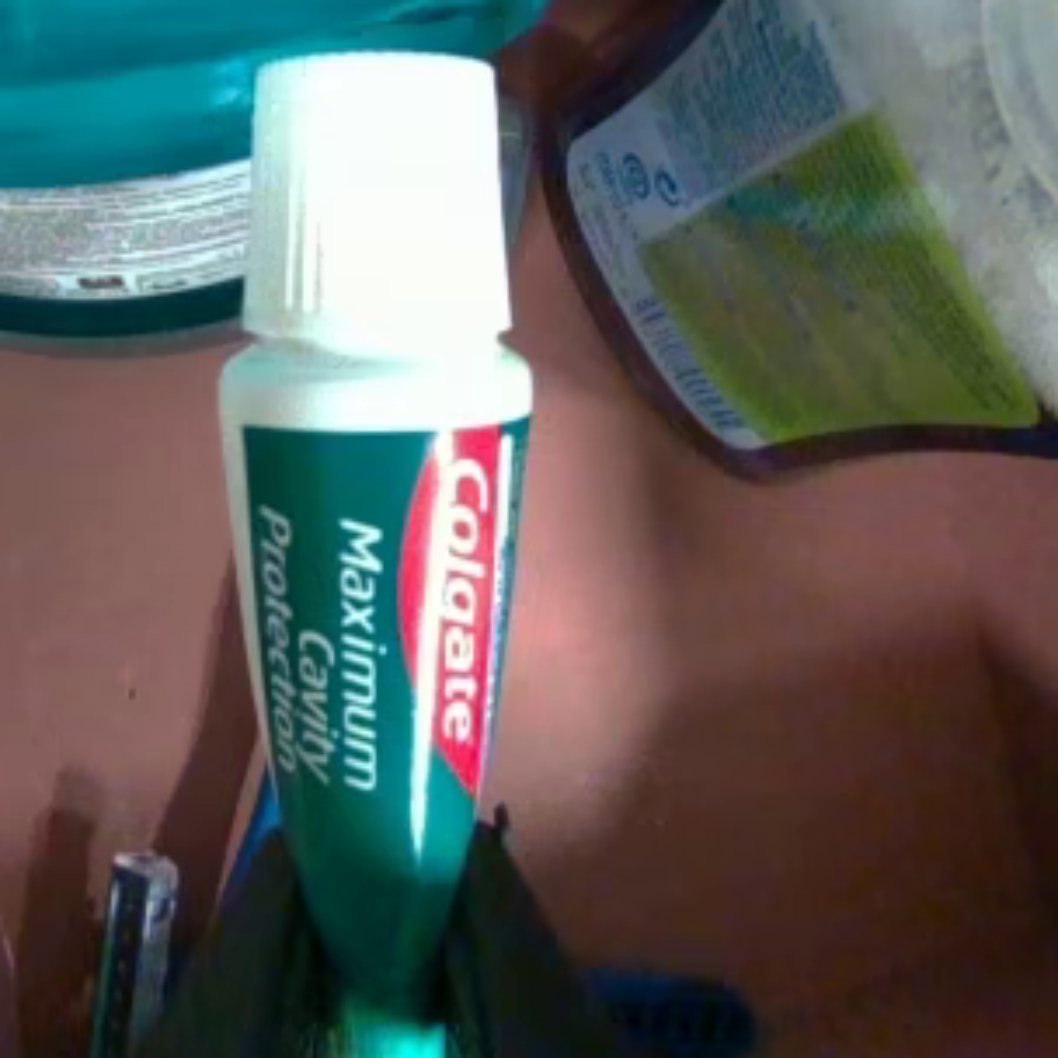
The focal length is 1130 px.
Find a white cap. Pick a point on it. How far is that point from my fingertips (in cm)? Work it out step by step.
Where the fingertips would meet: pixel (380, 883), depth ≈ 9.5 cm
White cap: pixel (377, 224), depth ≈ 6.9 cm
Forward = object depth − fingertip depth = 6.9 − 9.5 = -2.6 cm
Right of the fingertips ≈ 0.0 cm
Down from the fingertips ≈ -4.9 cm
Distance = √(forward² + right² + down²) = √((-2.6)² + 0.0² + (-4.9)²) = 5.5 cm
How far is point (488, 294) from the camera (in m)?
0.072
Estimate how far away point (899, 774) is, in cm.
21.5
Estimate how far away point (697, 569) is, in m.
0.209
